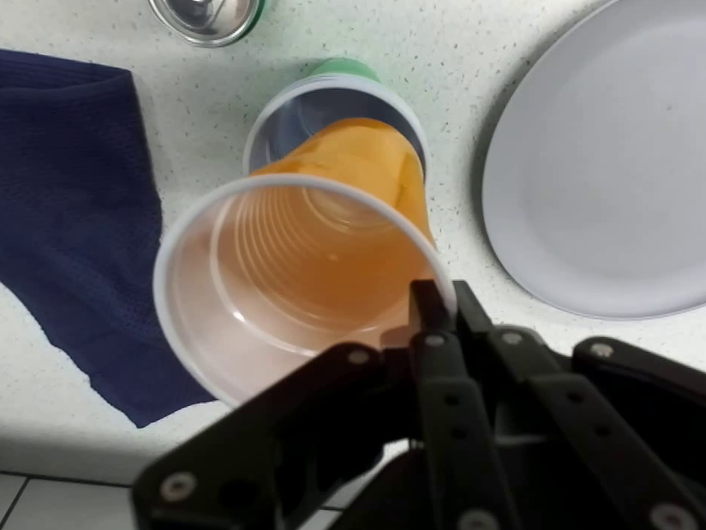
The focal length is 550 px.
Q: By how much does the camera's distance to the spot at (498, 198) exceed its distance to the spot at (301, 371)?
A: It's 28.5 cm deeper.
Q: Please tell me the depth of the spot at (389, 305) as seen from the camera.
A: It's 21.9 cm away.
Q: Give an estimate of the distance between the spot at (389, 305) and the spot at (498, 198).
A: Just about 21.3 cm.
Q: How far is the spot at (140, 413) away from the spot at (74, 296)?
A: 15.4 cm or so.
